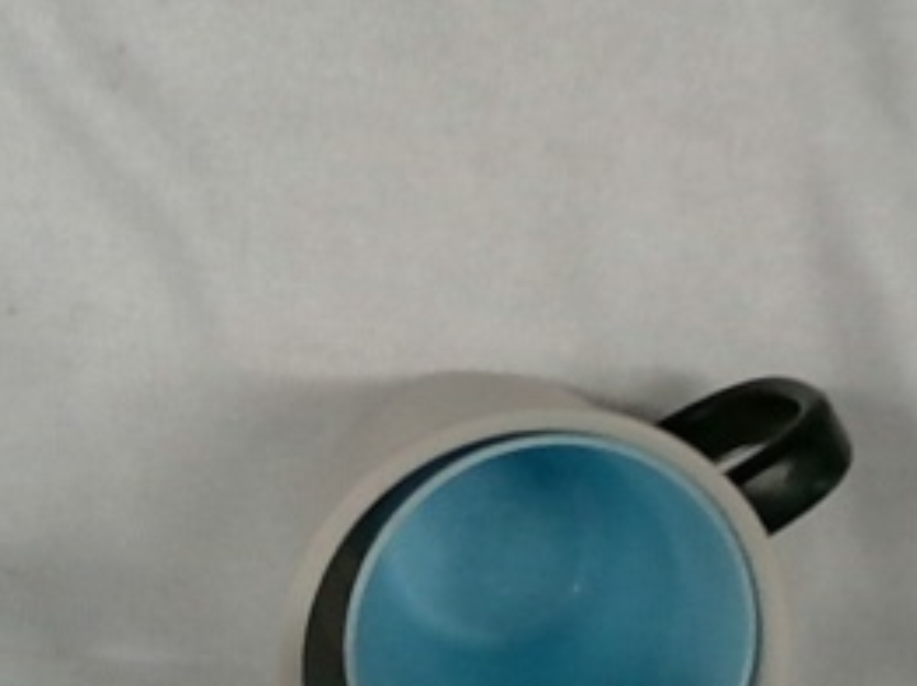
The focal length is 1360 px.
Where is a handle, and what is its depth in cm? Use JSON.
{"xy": [799, 467], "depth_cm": 26.3}
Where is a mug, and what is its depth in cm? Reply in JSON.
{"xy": [533, 666], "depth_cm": 31.1}
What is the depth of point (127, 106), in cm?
30.5
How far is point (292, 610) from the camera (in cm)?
23.6
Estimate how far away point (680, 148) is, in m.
0.328
